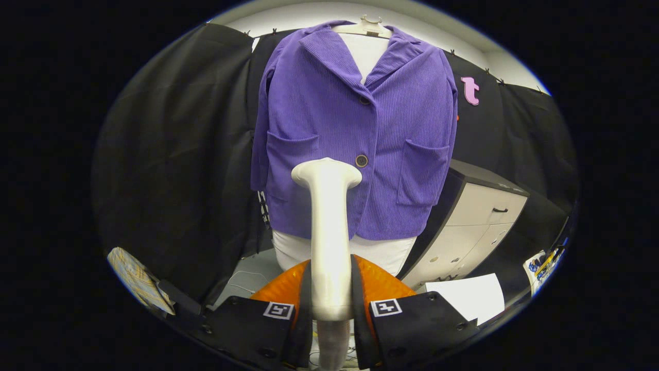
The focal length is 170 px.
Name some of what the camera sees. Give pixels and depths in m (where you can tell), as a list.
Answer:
- purple jacket [355,134]: 0.284 m
- white under-layer [383,252]: 0.371 m
- garment steamer [328,226]: 0.133 m
- pale cabinet [471,226]: 0.414 m
- white hanger [371,26]

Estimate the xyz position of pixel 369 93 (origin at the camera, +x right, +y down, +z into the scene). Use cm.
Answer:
(6.3, -20.5, 24.8)

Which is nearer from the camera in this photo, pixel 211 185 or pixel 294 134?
pixel 294 134

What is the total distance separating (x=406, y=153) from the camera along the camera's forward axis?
0.29 m

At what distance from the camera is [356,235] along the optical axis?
0.35m

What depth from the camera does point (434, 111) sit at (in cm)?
26.3

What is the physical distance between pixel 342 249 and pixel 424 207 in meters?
0.29

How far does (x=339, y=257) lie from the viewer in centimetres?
11.5

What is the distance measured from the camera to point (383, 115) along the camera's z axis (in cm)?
26.7

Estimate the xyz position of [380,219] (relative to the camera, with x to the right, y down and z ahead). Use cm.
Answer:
(9.5, 6.3, 33.3)

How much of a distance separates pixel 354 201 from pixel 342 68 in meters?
0.30

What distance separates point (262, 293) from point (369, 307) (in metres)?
0.06

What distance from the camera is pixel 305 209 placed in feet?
1.09

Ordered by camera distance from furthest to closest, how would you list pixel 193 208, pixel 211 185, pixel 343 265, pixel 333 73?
pixel 211 185 > pixel 193 208 > pixel 333 73 > pixel 343 265

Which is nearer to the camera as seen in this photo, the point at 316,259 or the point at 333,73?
the point at 316,259

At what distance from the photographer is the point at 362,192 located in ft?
1.00

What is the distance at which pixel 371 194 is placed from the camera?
12.51 inches

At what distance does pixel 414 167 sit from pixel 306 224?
0.26 m
